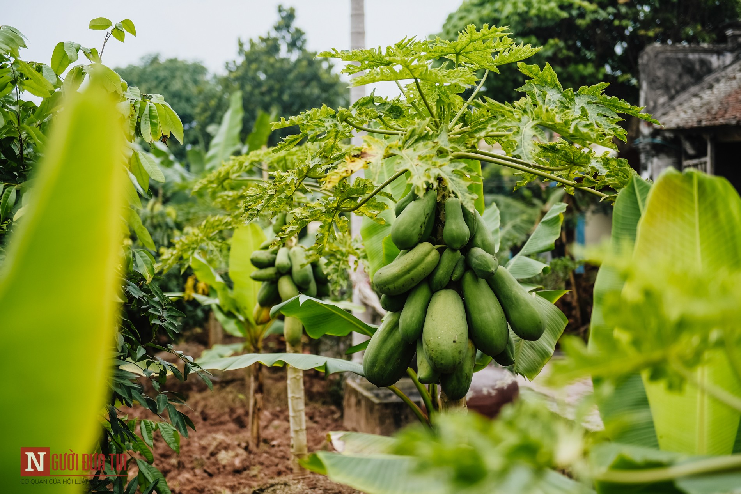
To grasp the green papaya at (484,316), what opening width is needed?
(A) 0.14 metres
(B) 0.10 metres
B
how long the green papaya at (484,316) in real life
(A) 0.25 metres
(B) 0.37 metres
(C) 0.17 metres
A
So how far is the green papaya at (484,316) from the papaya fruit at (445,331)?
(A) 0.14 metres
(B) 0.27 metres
A
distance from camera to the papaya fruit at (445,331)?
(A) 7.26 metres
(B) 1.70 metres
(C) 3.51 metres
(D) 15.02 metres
B
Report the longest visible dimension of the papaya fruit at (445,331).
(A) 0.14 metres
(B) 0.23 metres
B
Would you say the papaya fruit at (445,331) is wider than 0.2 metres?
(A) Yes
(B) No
B
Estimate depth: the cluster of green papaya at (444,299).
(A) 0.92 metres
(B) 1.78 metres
B
